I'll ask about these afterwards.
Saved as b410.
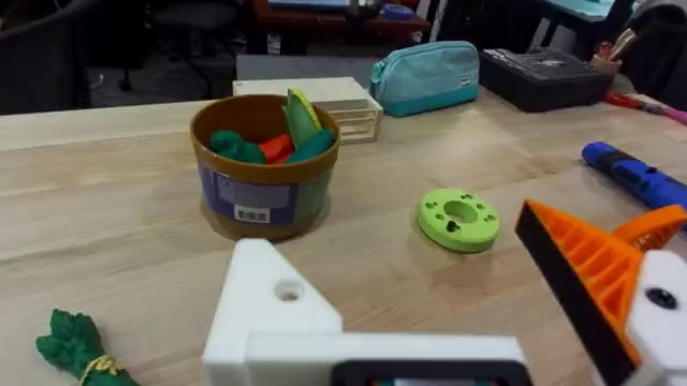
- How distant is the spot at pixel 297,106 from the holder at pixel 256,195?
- 10.9cm.
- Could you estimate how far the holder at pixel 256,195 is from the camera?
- 33.4cm.
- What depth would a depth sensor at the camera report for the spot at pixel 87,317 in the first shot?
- 28.3cm.
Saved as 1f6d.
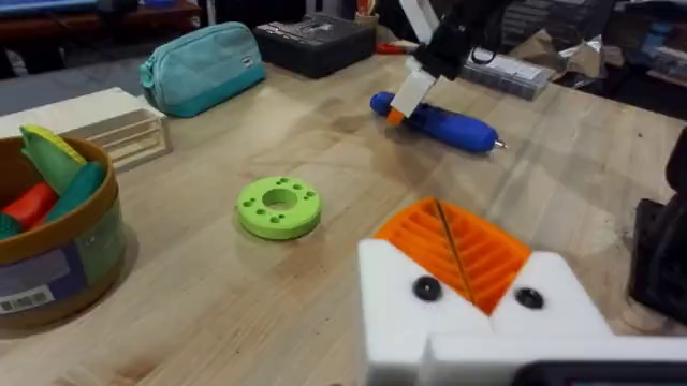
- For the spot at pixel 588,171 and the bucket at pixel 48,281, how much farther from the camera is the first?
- 30.2cm.
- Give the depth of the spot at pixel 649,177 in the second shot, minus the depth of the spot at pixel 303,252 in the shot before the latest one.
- 19.6cm.
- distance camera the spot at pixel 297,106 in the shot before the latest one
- 39.0cm.
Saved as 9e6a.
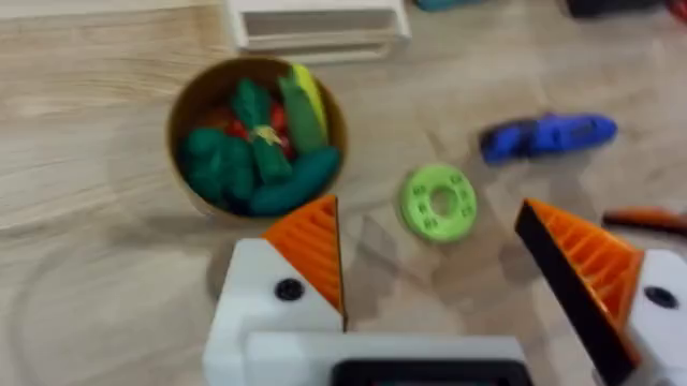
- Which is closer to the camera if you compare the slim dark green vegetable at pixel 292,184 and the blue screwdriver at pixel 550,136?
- The slim dark green vegetable.
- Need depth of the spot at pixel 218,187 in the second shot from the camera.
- 45.6cm.
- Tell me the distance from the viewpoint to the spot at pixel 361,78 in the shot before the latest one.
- 77.0cm.
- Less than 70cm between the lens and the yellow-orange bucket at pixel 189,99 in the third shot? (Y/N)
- Y.
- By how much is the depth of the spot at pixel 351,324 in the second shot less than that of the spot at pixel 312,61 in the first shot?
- 122.2cm.
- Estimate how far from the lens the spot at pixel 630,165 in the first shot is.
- 53.5cm.
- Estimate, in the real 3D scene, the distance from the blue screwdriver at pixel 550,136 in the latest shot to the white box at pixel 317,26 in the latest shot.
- 30.6cm.
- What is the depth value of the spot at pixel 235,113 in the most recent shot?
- 34.1cm.
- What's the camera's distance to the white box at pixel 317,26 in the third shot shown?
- 39.9cm.
